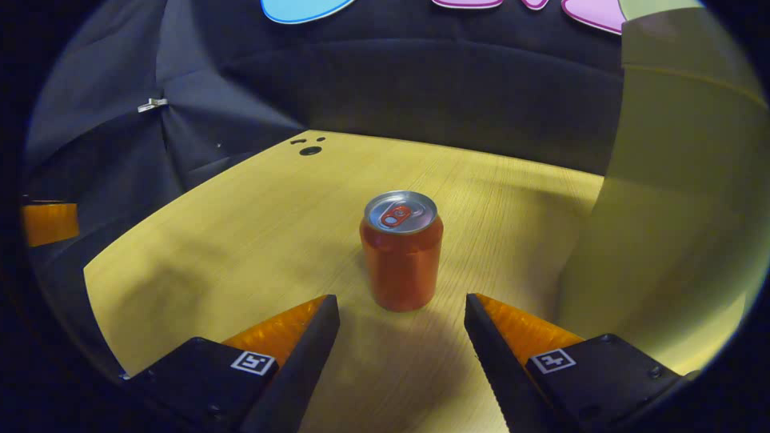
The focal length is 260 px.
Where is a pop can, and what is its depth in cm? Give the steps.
Position in the image: (401, 223)
Opposite edges: (364, 251), (440, 251)
Apparent size = 440 - 364 = 76 px
Real size ≈ 5.6 cm
Distance from the camera = focal length * real size / apparent size = 260 * 5.6 / 76 = 19.2 cm
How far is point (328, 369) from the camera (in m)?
0.17
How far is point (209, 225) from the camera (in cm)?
33.4
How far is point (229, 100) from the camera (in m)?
0.60
